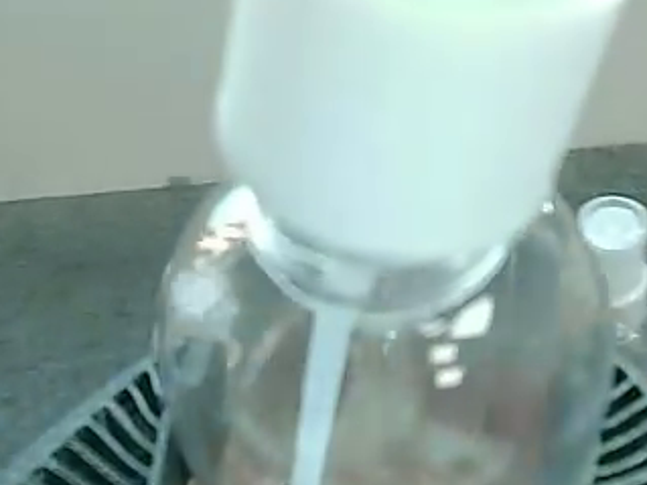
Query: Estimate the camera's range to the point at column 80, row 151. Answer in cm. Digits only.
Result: 49.1
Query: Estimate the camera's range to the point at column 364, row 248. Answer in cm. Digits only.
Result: 7.4
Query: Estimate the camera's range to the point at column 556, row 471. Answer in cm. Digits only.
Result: 9.6
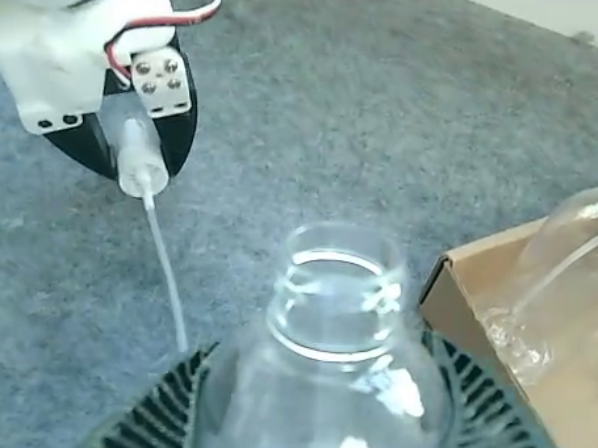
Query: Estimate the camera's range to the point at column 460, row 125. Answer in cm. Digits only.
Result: 35.4
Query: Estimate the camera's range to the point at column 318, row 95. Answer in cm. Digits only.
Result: 35.9
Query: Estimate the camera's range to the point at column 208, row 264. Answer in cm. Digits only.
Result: 27.9
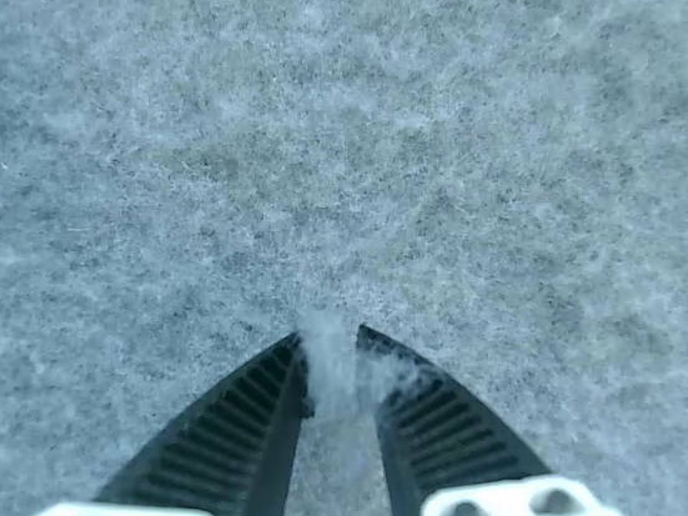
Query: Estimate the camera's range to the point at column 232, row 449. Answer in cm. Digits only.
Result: 9.2
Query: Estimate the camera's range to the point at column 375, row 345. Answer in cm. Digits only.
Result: 11.9
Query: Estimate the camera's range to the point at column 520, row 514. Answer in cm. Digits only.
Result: 7.2
